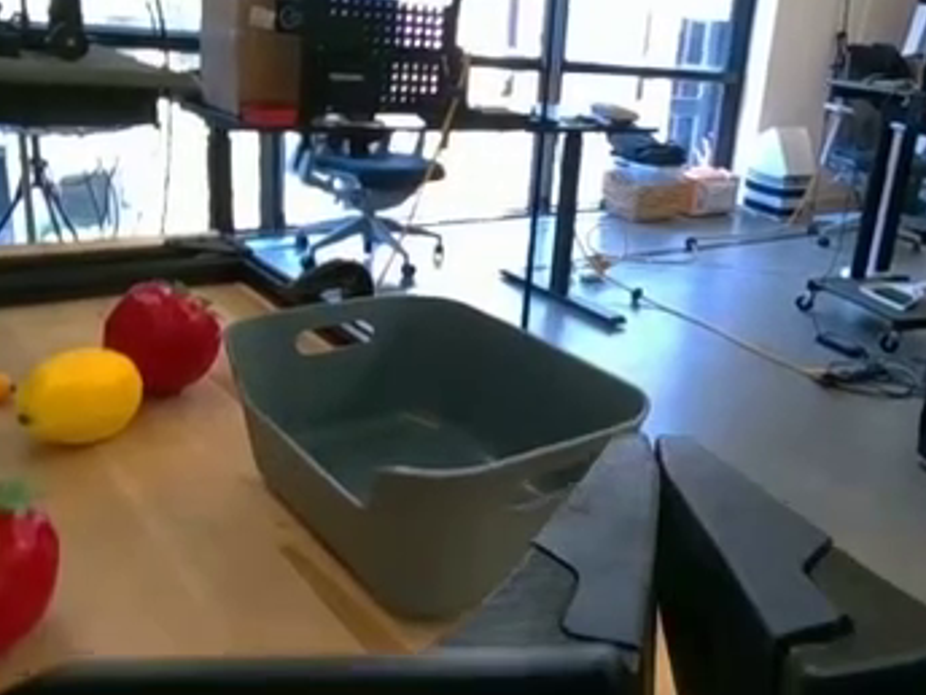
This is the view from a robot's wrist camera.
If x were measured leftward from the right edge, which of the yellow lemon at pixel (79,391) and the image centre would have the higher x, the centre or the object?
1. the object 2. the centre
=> 1.
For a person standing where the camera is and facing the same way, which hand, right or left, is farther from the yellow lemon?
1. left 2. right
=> 2.
